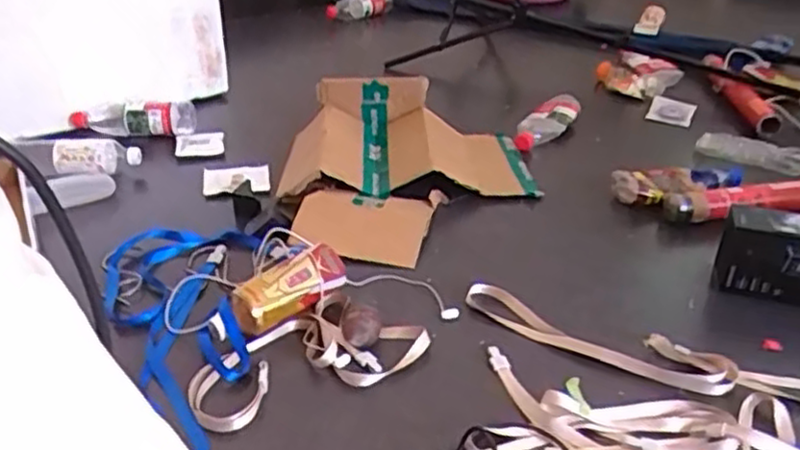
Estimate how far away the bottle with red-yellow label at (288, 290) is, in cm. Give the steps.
Edges: (235, 317), (340, 259)
Physical span ≈ 15.3 cm
Apparent span = √((340 − 235)² + (317 − 259)²) = 120 px
Focal length ≈ 730 px
Depth = focal length × physical span / apparent span = 730 × 15.3 / 120 = 93.1 cm
